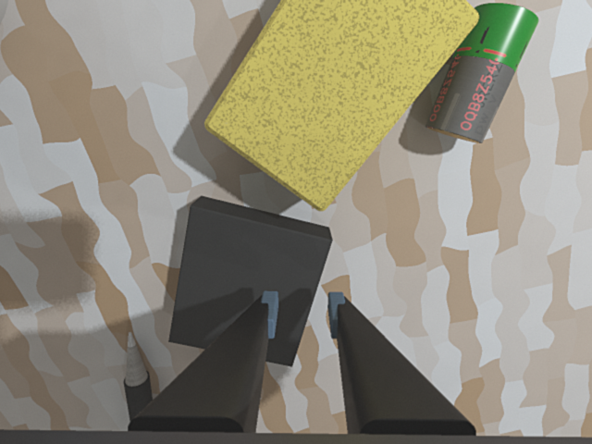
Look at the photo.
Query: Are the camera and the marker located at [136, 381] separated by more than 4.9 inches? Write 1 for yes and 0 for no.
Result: 1
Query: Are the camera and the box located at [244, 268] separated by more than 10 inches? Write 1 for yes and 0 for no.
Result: 0
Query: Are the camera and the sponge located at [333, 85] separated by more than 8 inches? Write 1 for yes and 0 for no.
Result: 0
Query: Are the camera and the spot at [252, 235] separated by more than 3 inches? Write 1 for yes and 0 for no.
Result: 1
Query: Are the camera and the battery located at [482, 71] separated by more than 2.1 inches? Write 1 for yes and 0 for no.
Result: 1
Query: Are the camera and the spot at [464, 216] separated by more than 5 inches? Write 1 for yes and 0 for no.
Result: 1
